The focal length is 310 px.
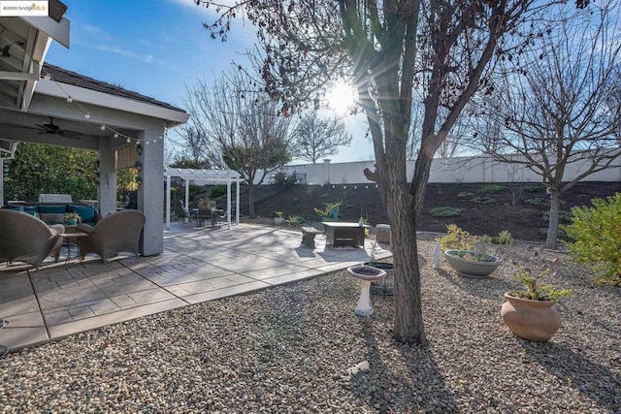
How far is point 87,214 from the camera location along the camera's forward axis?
760 centimetres

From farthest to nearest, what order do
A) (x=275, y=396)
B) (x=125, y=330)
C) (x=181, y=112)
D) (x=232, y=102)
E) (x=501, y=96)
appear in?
1. (x=232, y=102)
2. (x=501, y=96)
3. (x=181, y=112)
4. (x=125, y=330)
5. (x=275, y=396)

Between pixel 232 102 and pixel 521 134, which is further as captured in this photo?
pixel 232 102

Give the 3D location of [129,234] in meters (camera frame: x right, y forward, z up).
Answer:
(-3.07, 5.22, -0.46)

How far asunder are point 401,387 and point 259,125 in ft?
41.1

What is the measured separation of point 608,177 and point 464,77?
596 inches

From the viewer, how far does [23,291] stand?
3684 millimetres

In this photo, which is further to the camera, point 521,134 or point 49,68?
point 521,134

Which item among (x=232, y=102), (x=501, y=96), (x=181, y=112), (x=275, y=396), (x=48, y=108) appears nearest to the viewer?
(x=275, y=396)

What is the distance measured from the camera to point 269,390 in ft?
6.68

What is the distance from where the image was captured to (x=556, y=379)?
2322mm

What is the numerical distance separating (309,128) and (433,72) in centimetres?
1844

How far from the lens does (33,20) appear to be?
8.04 ft

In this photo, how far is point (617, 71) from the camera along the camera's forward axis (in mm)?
6262

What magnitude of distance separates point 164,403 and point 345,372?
1.22 metres

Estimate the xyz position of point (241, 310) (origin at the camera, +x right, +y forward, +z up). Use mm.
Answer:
(-759, 3369, -1137)

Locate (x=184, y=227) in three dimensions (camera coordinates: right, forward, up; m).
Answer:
(-4.54, 11.12, -0.74)

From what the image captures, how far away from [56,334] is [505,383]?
3.62 metres

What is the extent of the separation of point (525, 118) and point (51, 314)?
939cm

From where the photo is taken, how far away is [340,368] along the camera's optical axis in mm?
2328

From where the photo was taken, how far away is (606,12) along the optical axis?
18.8 ft

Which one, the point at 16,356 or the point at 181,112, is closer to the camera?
the point at 16,356

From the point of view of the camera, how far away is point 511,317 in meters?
3.00
